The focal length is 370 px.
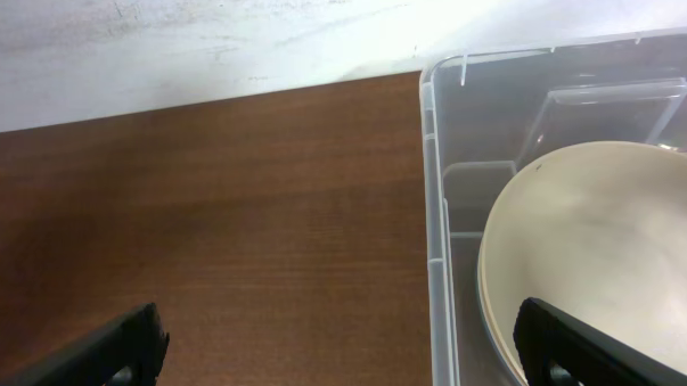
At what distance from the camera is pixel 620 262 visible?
0.892ft

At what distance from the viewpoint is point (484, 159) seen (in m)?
0.353

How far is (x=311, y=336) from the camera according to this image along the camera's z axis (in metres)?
0.323

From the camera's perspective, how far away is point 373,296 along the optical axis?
12.96 inches

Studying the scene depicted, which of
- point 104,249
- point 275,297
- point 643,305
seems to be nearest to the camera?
point 643,305

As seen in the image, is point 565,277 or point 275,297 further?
point 275,297

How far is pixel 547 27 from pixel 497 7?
0.067m

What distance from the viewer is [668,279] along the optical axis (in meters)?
0.261

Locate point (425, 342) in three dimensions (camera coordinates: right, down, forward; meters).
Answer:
(0.067, 0.122, 0.303)

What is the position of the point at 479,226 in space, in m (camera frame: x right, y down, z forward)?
(0.124, 0.030, 0.337)

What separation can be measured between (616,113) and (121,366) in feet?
1.107

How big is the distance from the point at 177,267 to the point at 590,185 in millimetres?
385

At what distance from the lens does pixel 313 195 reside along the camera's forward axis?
1.281 ft

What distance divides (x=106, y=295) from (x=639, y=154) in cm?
49.4

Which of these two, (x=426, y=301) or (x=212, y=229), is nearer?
(x=426, y=301)

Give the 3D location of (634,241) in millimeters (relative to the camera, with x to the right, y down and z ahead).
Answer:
(220, 37, 276)

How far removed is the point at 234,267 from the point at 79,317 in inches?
6.78

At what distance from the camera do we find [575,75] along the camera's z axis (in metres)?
0.259

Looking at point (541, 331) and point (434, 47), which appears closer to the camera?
point (541, 331)

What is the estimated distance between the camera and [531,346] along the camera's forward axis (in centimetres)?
8.9

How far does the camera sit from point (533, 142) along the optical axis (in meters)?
0.321

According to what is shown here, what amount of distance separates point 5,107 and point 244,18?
1.286 ft

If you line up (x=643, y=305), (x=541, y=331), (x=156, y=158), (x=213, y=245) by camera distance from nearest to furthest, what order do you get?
(x=541, y=331), (x=643, y=305), (x=213, y=245), (x=156, y=158)
